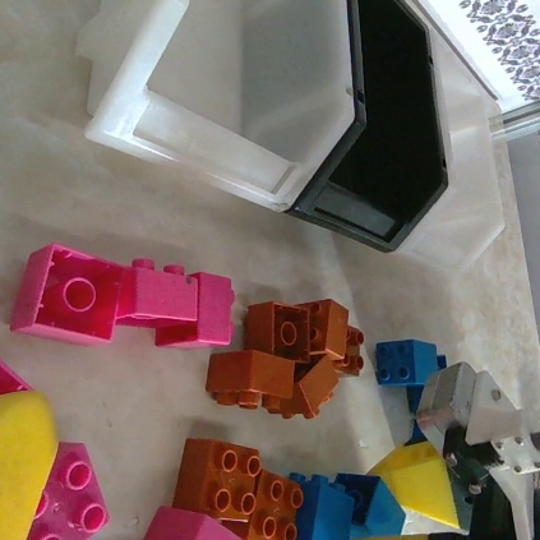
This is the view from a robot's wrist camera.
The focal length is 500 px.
<question>Which side of the pink brick at <72, 511> would I tap, right or left as seen in the image, to move it closer to the blue lego at <324, 515>?
Options: right | left</question>
<answer>left</answer>
<question>To tow the black container at <383, 175> further from the centre of the photo, which side of it should the rope be tied to, right or left?
Options: left | right</question>
<answer>right</answer>
<question>If the frame stays fixed, which way must the picture move to put the pink brick at <72, 511> in the centre, right or left?
Options: right | left</question>
<answer>right</answer>
<question>If the black container at <383, 175> were pushed sideways toward the image's nearest edge, would it go right or left?
Options: right | left</question>
<answer>right</answer>
